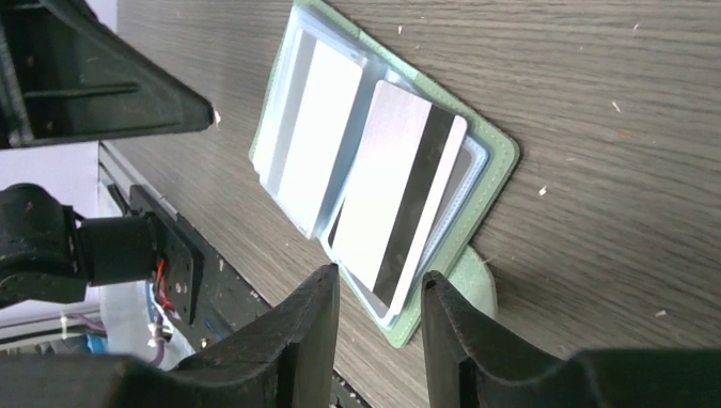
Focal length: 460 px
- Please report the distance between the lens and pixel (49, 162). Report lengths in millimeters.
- 643 mm
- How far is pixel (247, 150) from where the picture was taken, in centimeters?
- 31.4 cm
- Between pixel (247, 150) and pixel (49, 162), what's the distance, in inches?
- 18.7 in
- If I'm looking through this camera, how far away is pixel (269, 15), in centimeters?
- 28.2 cm
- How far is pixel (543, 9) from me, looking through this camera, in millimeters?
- 145 mm
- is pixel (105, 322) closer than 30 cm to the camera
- no
